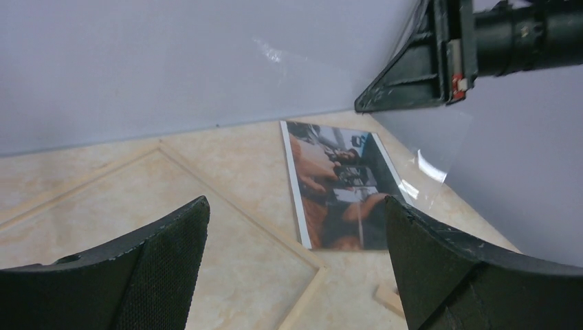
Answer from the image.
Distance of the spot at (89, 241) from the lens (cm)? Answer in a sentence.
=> The camera sees the spot at (89, 241) at a depth of 45.5 centimetres.
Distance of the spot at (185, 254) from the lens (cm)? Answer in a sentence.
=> The camera sees the spot at (185, 254) at a depth of 11.6 centimetres.
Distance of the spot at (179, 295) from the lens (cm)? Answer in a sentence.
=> The camera sees the spot at (179, 295) at a depth of 10.9 centimetres.
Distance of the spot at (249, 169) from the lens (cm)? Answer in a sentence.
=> The camera sees the spot at (249, 169) at a depth of 65.8 centimetres.
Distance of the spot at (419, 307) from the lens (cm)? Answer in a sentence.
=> The camera sees the spot at (419, 307) at a depth of 10.4 centimetres.
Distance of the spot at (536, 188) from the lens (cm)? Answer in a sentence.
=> The camera sees the spot at (536, 188) at a depth of 69.6 centimetres.
